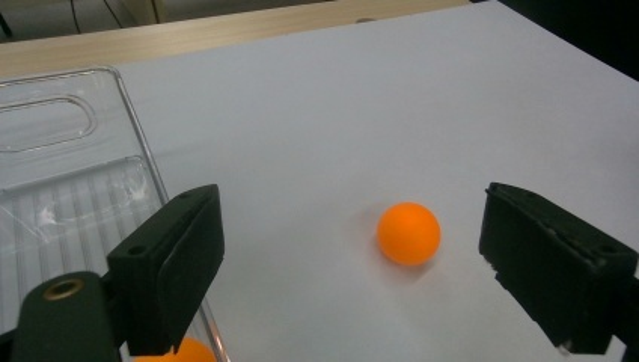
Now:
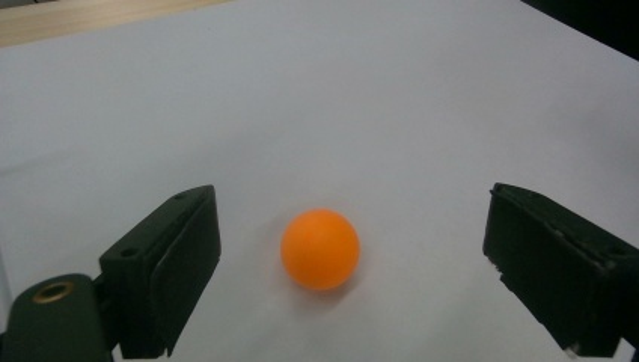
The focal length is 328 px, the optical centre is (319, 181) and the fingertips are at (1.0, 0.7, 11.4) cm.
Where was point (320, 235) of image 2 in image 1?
[408, 223]
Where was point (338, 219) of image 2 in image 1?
[423, 211]
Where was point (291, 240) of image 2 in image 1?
[385, 225]
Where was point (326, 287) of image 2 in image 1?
[412, 263]
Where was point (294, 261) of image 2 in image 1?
[387, 242]
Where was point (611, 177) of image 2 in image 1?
out of view
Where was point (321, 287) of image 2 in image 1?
[408, 263]
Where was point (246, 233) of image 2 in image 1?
[344, 218]
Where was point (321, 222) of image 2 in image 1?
[410, 212]
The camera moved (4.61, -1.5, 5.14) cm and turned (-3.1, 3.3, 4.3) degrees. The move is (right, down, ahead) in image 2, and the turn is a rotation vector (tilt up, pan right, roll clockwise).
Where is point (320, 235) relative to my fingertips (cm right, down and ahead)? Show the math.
In image 1: (408, 223)
Lens distortion: small
Corrected for the turn = (408, 223) rotated by (3.1, -3.3, -4.3) degrees = (390, 199)
Parallax in x = 390 - 320 = 70 px
Pixels from centre = 390 - 319 = 71 px
Depth = (focal length * move right - pixels from centre * move ahead) / parallax = (328 * 4.61 - 71 * 5.14) / 70 = (1512.08 - 364.94) / 70 = 1147.14 / 70 = 16.4 cm
Right of the camera = (x - centre x) * depth / focal length = (320 - 319) * 16.4 / 328 = 0.0 cm
Down from the camera = (y - centre y) * depth / focal length = (235 - 181) * 16.4 / 328 = 2.7 cm
Offset = (right, down, depth) - fingertips = (0.0, 2.7, 16.4) - (1.0, 0.7, 11.4) = (-1.0, 2.0, 5.0) cm
Between the fingers? no
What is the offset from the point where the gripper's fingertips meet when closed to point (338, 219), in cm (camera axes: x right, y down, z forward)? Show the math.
In image 1: (423, 211)
Lens distortion: small
Corrected for the turn = (423, 211) rotated by (3.1, -3.3, -4.3) degrees = (404, 186)
Parallax in x = 404 - 338 = 66 px
Pixels from centre = 404 - 319 = 85 px
Depth = (focal length * move right - pixels from centre * move ahead) / parallax = (328 * 4.61 - 85 * 5.14) / 66 = (1512.08 - 436.9) / 66 = 1075.18 / 66 = 16.3 cm
Right of the camera = (x - centre x) * depth / focal length = (338 - 319) * 16.3 / 328 = 0.9 cm
Down from the camera = (y - centre y) * depth / focal length = (219 - 181) * 16.3 / 328 = 1.9 cm
Offset = (right, down, depth) - fingertips = (0.9, 1.9, 16.3) - (1.0, 0.7, 11.4) = (-0.1, 1.2, 4.9) cm
Between the fingers? no
